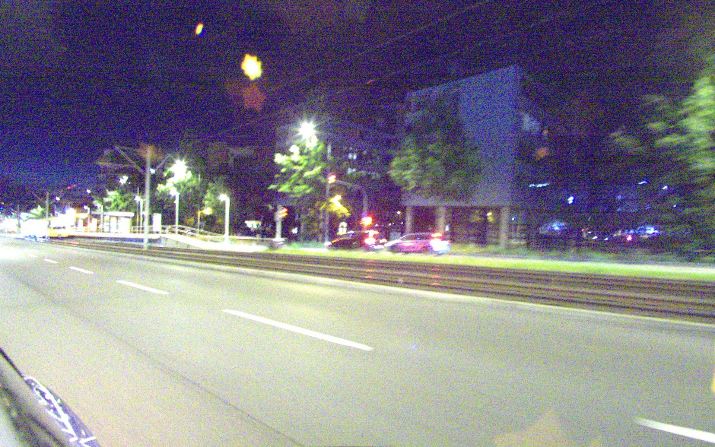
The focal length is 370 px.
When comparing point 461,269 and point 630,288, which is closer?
point 630,288

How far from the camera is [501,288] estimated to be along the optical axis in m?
8.88

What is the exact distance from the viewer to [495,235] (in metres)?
45.7

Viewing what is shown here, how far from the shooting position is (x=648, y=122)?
70.7ft

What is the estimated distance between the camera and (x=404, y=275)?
428 inches

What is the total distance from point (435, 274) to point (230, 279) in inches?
249

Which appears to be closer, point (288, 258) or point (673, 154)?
point (288, 258)

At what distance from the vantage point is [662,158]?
66.0 ft

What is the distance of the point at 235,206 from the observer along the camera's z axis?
56.0 metres

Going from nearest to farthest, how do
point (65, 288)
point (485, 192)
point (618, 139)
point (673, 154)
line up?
point (65, 288), point (673, 154), point (618, 139), point (485, 192)

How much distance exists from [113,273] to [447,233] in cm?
3791

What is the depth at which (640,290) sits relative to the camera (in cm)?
865

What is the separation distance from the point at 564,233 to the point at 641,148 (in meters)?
29.3

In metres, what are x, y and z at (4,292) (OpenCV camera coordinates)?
(-8.08, 1.59, 8.64)

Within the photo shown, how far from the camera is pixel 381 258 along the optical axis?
1715cm

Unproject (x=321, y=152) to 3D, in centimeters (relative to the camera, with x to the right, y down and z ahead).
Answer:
(-324, -721, 3928)

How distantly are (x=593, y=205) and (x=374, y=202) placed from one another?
35774mm

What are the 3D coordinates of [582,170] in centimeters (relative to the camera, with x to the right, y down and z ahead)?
(3608, -780, 5815)

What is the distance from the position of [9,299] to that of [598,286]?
13.4m

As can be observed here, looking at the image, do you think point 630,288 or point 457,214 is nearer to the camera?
point 630,288

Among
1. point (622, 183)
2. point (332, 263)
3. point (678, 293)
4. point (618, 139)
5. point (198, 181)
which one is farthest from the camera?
point (198, 181)

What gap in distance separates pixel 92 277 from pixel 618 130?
85.7 ft

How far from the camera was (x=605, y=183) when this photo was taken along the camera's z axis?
45263 mm
